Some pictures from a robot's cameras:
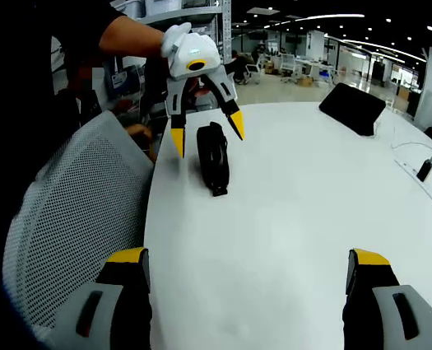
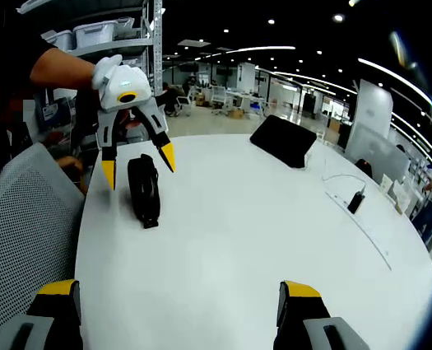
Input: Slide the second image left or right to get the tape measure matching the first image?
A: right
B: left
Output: A
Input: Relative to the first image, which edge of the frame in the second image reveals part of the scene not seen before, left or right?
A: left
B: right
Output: B
